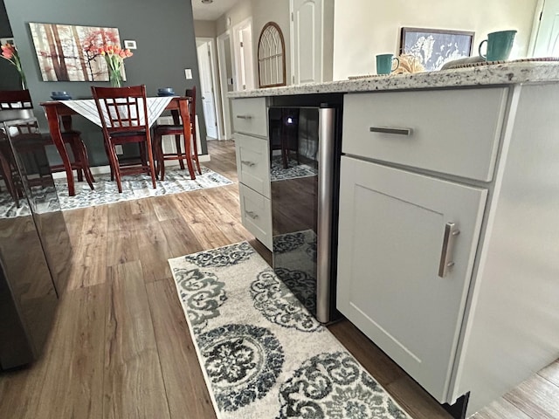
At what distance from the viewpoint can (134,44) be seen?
3.91 metres

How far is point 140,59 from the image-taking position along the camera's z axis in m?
3.97

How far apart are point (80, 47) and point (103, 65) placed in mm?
272

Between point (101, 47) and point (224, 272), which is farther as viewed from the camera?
point (101, 47)

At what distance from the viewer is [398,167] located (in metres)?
0.77

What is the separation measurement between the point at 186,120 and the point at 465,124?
314cm

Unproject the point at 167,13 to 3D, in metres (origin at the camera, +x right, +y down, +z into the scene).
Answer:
(-1.40, -2.45, 3.96)

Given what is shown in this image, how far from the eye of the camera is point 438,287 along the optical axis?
70 cm

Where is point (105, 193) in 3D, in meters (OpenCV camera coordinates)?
(-1.72, -0.16, 3.12)

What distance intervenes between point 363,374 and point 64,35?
4.48 meters

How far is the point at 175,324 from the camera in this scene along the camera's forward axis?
124 cm

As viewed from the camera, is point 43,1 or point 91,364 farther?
point 43,1

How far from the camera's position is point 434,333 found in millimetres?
737

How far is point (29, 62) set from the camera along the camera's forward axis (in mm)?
3521

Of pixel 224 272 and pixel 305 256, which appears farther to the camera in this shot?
pixel 224 272

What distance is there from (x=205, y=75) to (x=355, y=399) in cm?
721

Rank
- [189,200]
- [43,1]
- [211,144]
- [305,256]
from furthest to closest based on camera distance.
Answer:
[211,144] → [43,1] → [189,200] → [305,256]

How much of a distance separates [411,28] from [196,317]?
13.6 ft

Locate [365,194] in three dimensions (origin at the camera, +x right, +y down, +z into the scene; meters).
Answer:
(0.24, -0.04, 0.88)

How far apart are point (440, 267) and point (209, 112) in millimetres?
7126

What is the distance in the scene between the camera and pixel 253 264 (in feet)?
5.46

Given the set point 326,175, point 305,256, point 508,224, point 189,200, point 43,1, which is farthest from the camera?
point 43,1

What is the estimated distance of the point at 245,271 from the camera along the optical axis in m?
1.60
